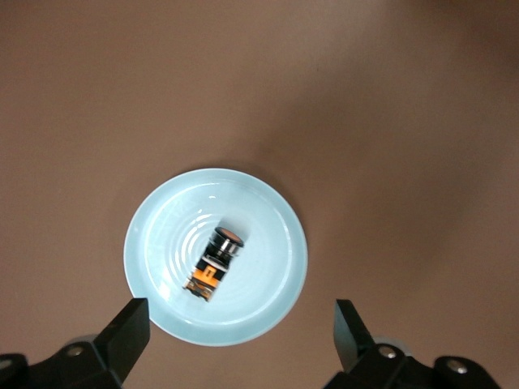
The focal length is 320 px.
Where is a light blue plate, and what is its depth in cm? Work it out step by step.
Position in the image: (172, 226)
Endpoints: (151, 193), (279, 321)
Size in the image = √((279 − 151)² + (321 − 193)²) = 181 px
True size ≈ 18.6 cm
Distance = focal length × true size / size in the image = 320 × 18.6 / 181 = 32.9 cm
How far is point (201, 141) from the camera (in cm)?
32.5
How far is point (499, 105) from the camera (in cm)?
33.4
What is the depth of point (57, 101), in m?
0.315
